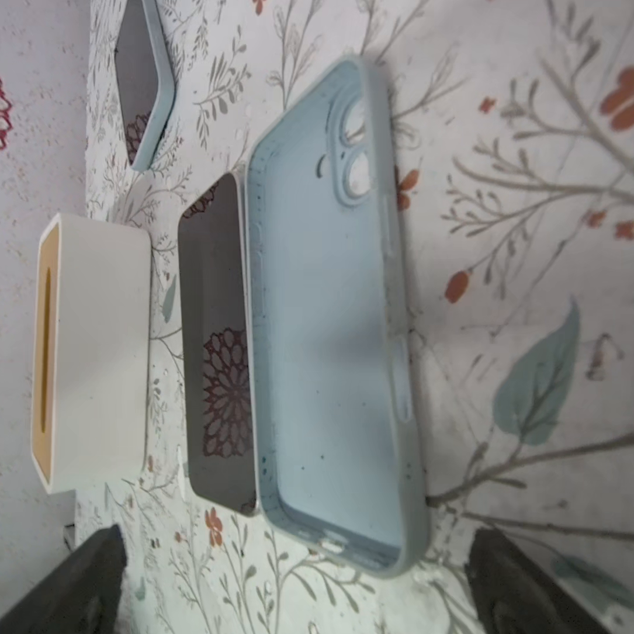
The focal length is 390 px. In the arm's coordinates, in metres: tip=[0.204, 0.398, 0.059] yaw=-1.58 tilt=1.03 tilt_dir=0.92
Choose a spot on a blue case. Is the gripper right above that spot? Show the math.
Blue case: at (340, 474)
Spot straight below the gripper: (399, 520)
Gap right in the image ~ -0.025 m
Gap up in the image ~ 0.008 m
Image right, in the arm's axes = (cos(yaw), sin(yaw)) = (cos(-1.58), sin(-1.58)) = (-0.009, -1.000)
Image up, in the arm's axes = (-sin(yaw), cos(yaw)) = (1.000, -0.009)
Move = gap right * image right + gap up * image up = -0.025 * (-0.009, -1.000) + 0.008 * (1.000, -0.009) = (0.008, 0.025) m
Target = tip + move = (0.204, 0.398) + (0.008, 0.025) = (0.212, 0.423) m
Length of the move = sqrt(0.008**2 + 0.025**2) = 0.026 m
Lined up (within 0.02 m)? 0.026 >= 0.02, so no
